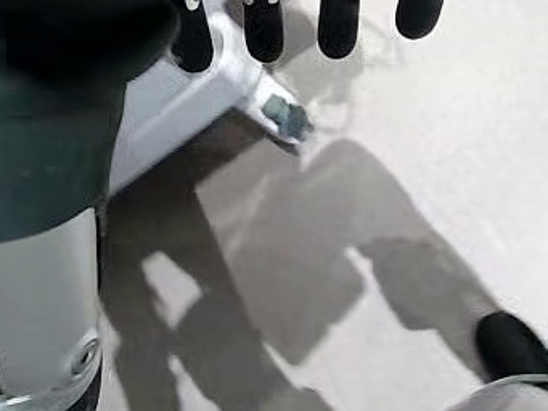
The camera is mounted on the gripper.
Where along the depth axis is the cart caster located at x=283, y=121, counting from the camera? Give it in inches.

25.9

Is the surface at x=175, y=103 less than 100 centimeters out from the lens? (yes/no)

yes

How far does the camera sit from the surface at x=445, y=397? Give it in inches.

24.5

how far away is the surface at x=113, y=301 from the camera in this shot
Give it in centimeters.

83.4

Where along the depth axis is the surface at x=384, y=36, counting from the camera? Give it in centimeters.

71.6

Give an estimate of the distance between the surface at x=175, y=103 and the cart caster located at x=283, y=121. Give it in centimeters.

14.5

